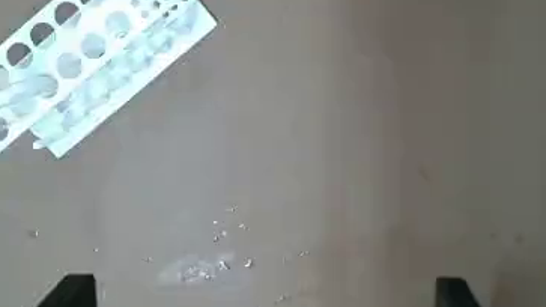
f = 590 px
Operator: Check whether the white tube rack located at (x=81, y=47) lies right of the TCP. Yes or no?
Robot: no
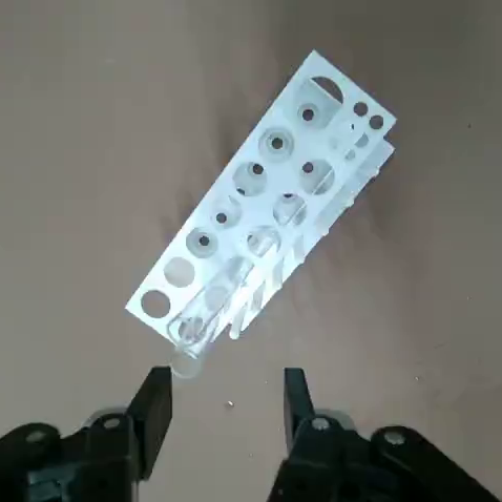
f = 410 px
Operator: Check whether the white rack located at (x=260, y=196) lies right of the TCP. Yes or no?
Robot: yes
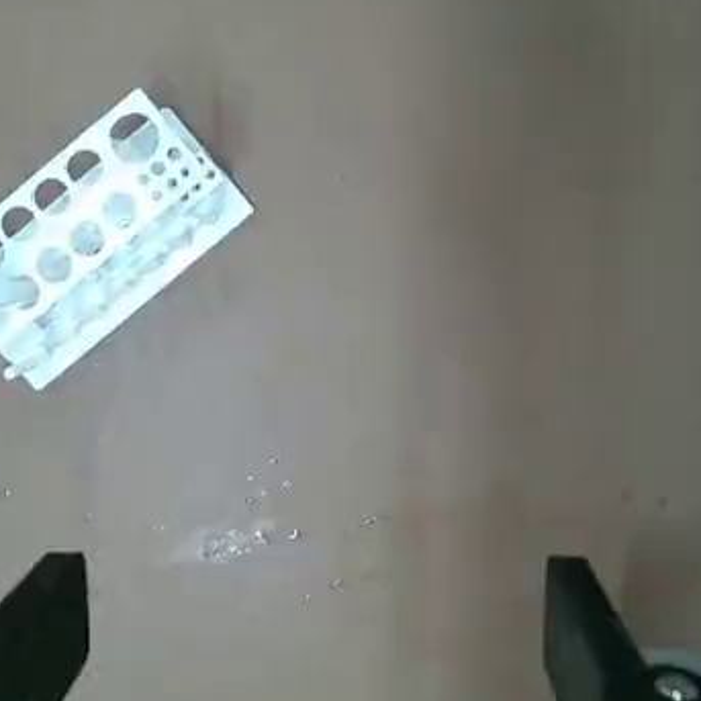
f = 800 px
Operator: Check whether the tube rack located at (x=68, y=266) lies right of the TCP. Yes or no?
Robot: no
